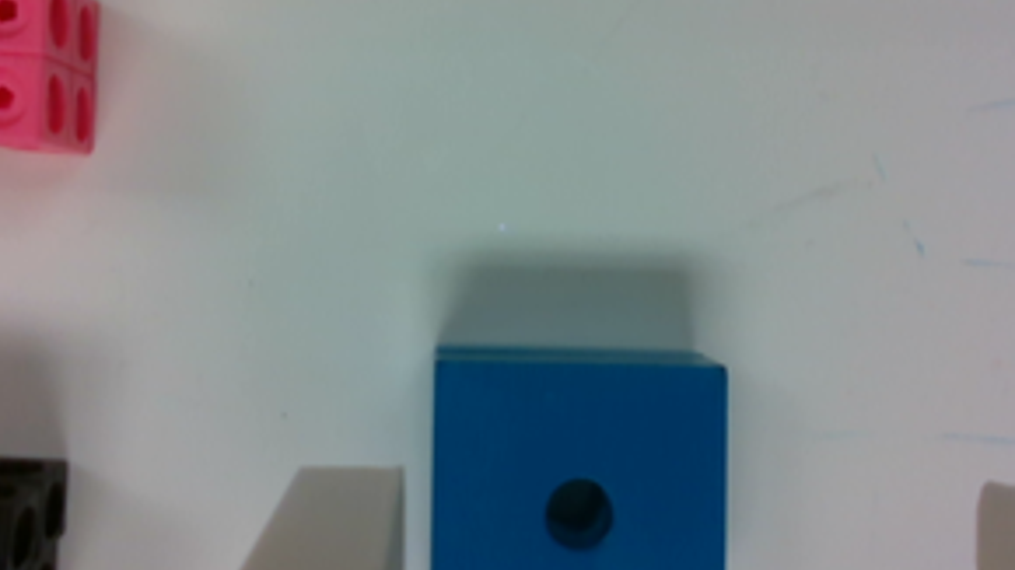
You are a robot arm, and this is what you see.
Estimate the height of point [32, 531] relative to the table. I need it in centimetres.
2.2 centimetres
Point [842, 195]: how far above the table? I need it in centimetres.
0.0 centimetres
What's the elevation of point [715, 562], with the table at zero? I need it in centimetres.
3.3 centimetres
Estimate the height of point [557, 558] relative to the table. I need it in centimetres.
3.3 centimetres
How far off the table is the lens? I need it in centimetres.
26.7 centimetres
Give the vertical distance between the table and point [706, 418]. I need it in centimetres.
3.2 centimetres
